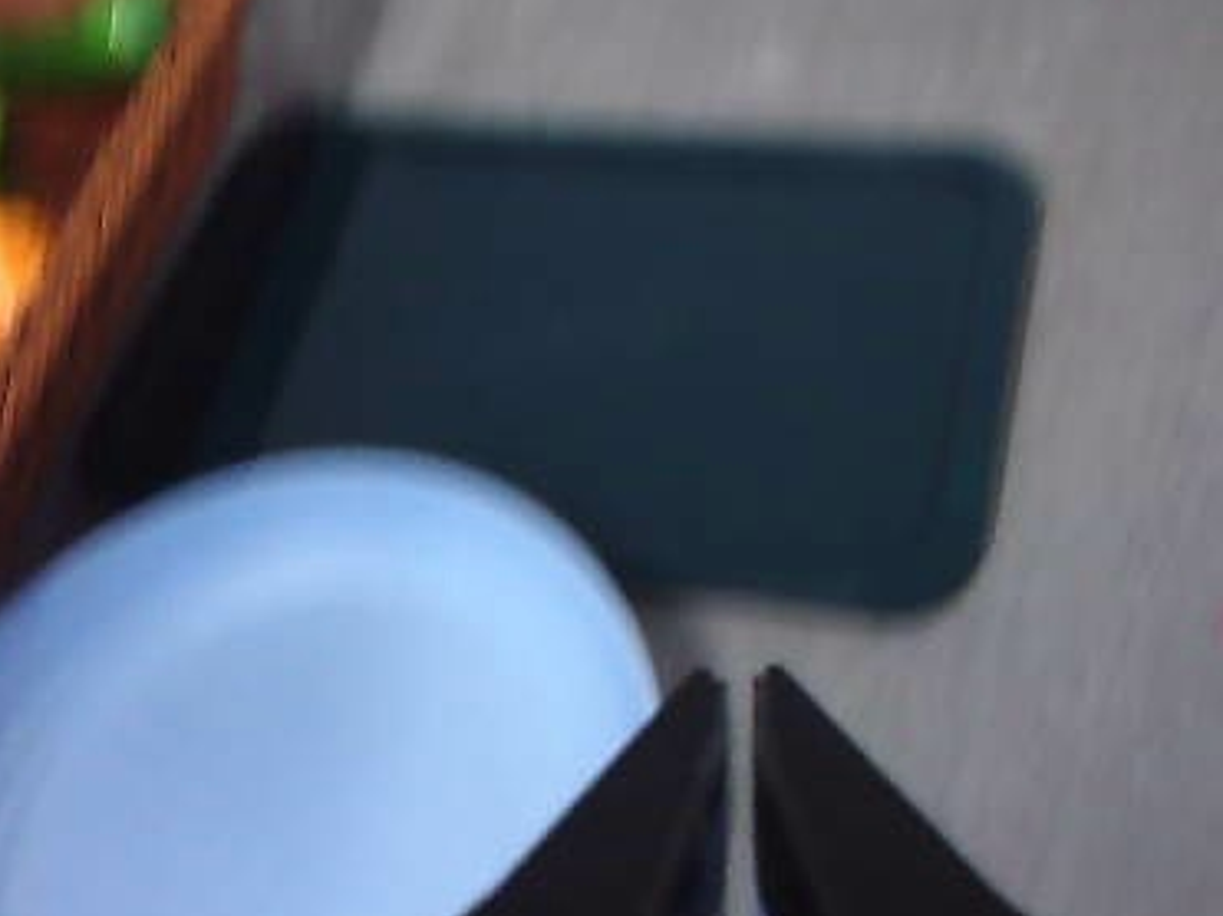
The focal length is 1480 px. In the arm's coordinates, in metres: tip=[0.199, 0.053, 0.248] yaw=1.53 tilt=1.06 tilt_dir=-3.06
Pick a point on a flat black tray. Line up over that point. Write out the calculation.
Flat black tray: at (644, 360)
Where the gripper would land: below the image
Gap right in the image ≈ -0.072 m
Gap up in the image ≈ 0.213 m
Image right, in the arm's axes = (cos(yaw), sin(yaw)) = (cos(1.53), sin(1.53)) = (0.041, 0.999)
Image up, in the arm's axes = (-sin(yaw), cos(yaw)) = (-0.999, 0.041)
Move = gap right * image right + gap up * image up = -0.072 * (0.041, 0.999) + 0.213 * (-0.999, 0.041) = (-0.216, -0.063) m
Goal = tip + move = (0.199, 0.053) + (-0.216, -0.063) = (-0.017, -0.010) m
Length of the move = sqrt((-0.216)^2 + (-0.063)^2) = 0.225 m
Lined up before moving (within 0.02 m)? 0.225 >= 0.02, so no
